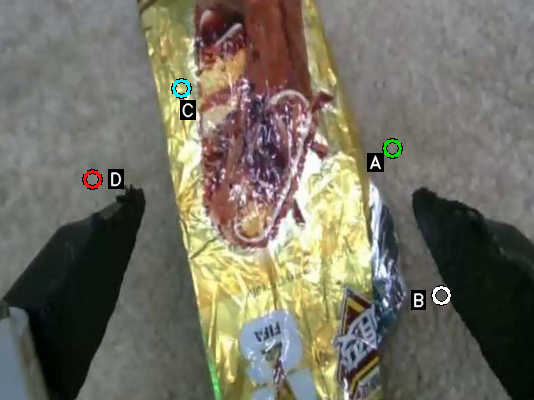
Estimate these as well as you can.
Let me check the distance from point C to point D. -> roughly 5.0 centimetres
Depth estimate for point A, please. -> roughly 13.4 centimetres
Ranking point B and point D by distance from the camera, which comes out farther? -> point D
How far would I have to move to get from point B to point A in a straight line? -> roughly 4.5 centimetres
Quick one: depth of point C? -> roughly 14.0 centimetres
